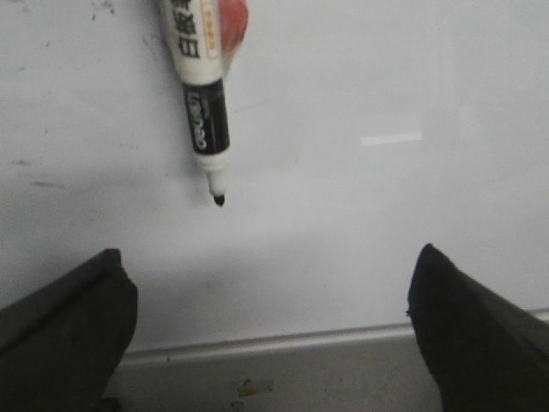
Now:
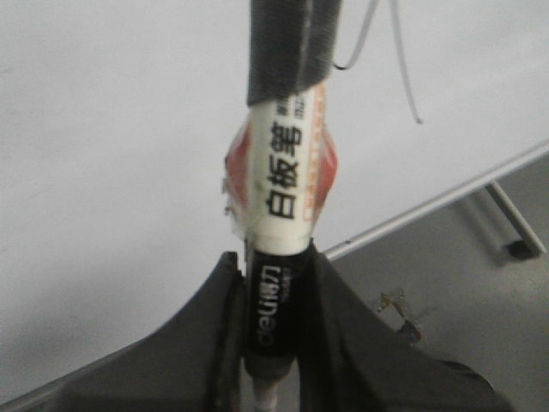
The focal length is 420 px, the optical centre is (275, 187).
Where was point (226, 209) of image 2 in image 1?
moved
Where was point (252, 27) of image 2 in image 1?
moved
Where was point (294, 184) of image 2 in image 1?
moved
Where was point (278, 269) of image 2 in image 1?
moved
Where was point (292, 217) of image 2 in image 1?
moved
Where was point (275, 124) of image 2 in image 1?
moved
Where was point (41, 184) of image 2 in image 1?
[247, 99]
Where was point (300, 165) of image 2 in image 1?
moved
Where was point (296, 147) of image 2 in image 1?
moved
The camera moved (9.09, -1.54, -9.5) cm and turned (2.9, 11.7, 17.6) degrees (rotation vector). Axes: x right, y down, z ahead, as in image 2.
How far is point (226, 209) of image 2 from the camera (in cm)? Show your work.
Match in image 1: it moved, so can't triangulate
Depth ≈ 10.9 cm
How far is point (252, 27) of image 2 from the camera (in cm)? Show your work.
Match in image 1: it moved, so can't triangulate
Depth ≈ 7.8 cm
